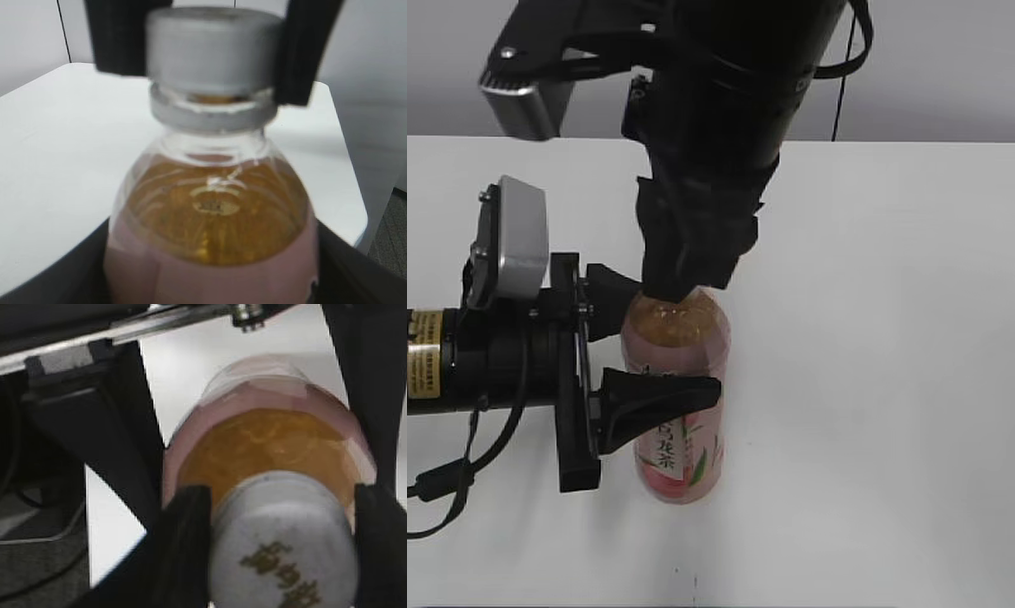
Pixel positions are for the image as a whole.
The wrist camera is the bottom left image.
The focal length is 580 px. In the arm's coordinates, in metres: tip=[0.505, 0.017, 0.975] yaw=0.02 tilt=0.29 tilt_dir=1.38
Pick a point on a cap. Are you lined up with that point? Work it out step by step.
Cap: pixel (282, 576)
Going straight down, the gripper lands at: (285, 530)
Error right in the image ≈ -0.002 m
Error up in the image ≈ -0.003 m
Image right, in the arm's axes = (cos(yaw), sin(yaw)) = (cos(0.02), sin(0.02)) = (1.000, 0.020)
Image up, in the arm's axes = (-sin(yaw), cos(yaw)) = (-0.020, 1.000)
Move = error right × image right + error up × image up = -0.002 × (1.000, 0.020) + (-0.003) × (-0.020, 1.000) = (-0.002, -0.003) m
Goal = tip + move = (0.505, 0.017) + (-0.002, -0.003) = (0.503, 0.014) m
Length of the move = √((-0.002)² + (-0.003)²) = 0.004 m
Lined up (within 0.02 m)? 0.004 < 0.02, so yes
